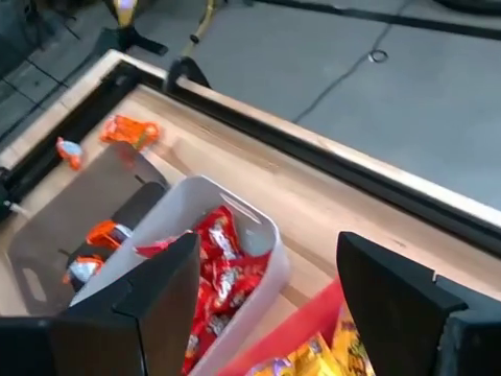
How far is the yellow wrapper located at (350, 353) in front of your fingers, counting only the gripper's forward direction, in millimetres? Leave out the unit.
122
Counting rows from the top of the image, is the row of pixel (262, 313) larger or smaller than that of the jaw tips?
larger
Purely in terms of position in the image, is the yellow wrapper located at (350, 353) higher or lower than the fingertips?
lower
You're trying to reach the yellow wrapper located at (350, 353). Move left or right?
right
